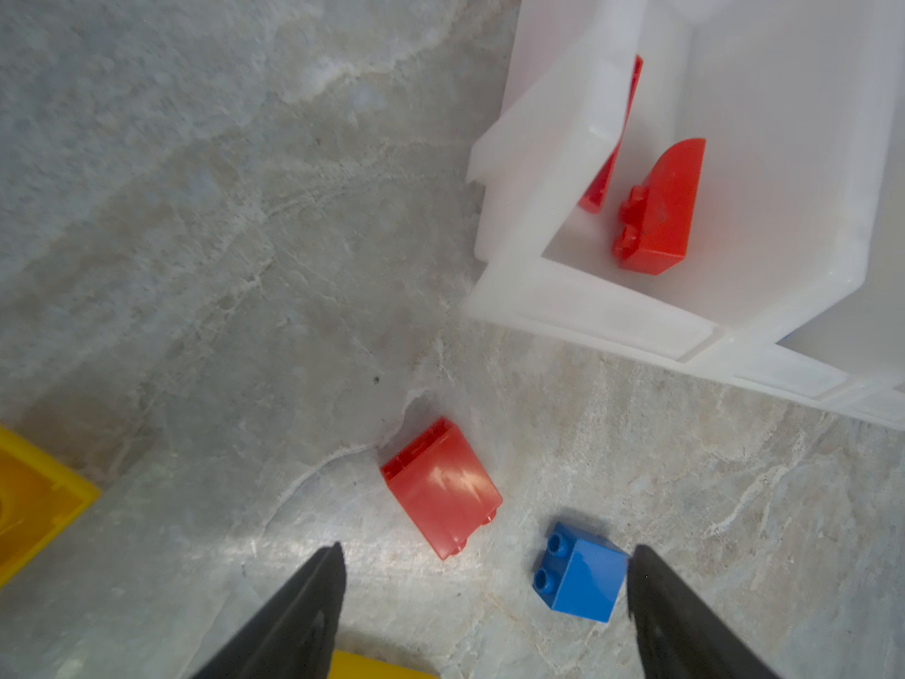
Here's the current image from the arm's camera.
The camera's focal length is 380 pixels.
Prompt: Which way could the red sloped brick at pixel <442, 485> slide in the image and risk hitting the blue brick at pixel <582, 574>, left or right?
Response: right

Prompt: To approach the blue brick at pixel <582, 574> from its side facing away from the gripper, should you come in from the left or right, in the camera's view?
Response: right

